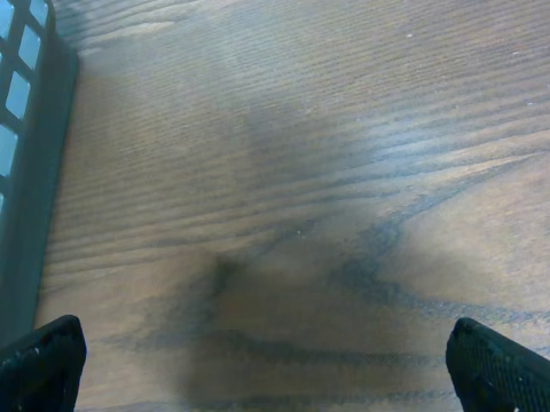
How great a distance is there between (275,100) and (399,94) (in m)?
0.07

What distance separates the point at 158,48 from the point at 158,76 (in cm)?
2.6

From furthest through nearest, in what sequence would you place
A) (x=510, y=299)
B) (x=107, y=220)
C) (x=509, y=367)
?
1. (x=107, y=220)
2. (x=510, y=299)
3. (x=509, y=367)

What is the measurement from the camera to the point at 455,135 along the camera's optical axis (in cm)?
19.7

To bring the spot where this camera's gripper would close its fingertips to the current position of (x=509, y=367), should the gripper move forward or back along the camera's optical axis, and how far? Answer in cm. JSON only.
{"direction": "back", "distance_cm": 2.3}

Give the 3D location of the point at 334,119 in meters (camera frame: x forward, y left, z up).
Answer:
(0.215, -0.034, 0.050)

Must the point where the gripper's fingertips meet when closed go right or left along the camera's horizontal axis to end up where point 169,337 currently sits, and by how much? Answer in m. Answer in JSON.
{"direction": "left", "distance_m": 0.050}

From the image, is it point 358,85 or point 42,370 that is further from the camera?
point 358,85

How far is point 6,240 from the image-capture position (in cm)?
18.3

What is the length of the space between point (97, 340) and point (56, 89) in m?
0.17

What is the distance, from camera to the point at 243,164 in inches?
8.48

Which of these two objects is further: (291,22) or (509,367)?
(291,22)

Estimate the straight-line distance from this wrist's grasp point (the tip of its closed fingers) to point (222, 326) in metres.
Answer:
0.10

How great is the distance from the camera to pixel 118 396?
180 mm

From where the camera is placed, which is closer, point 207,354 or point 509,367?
point 509,367

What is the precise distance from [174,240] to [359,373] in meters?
0.12

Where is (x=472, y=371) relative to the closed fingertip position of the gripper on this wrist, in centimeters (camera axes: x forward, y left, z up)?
(-1.0, -4.8, -0.4)

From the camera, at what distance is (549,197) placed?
177 mm

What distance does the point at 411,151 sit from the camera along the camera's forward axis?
199mm

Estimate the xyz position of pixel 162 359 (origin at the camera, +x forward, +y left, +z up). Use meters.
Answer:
(0.183, 0.056, -0.077)

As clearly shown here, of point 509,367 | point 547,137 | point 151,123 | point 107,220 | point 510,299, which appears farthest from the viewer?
point 151,123

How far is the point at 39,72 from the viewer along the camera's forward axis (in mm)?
217

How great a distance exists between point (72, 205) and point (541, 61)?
0.28m

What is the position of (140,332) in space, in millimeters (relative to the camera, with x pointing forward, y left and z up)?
(190, 70, -66)

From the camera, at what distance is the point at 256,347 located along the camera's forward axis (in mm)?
177

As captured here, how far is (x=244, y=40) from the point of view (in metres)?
0.25

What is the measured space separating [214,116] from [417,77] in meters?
0.12
